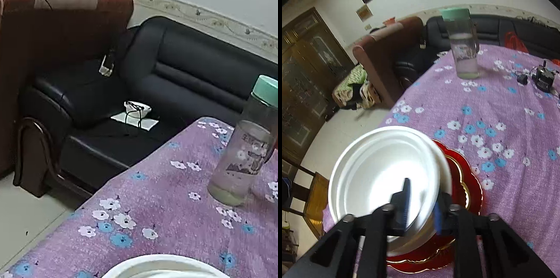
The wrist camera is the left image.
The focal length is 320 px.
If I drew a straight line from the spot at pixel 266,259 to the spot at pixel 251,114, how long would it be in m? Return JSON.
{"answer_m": 0.212}
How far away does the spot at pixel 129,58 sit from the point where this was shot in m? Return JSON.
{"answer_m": 1.681}
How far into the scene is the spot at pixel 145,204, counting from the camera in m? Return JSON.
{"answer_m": 0.440}
